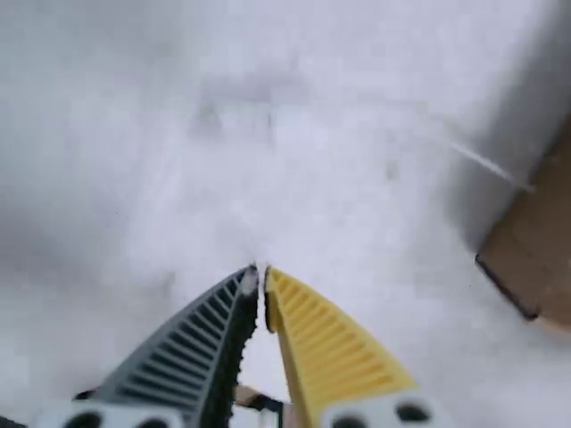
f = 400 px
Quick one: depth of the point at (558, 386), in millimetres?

244

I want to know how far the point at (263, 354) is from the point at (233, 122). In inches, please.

5.1

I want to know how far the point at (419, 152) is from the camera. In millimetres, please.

190

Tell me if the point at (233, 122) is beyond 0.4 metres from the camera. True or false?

False

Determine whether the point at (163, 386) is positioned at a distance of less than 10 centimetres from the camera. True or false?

True

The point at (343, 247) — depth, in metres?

0.207

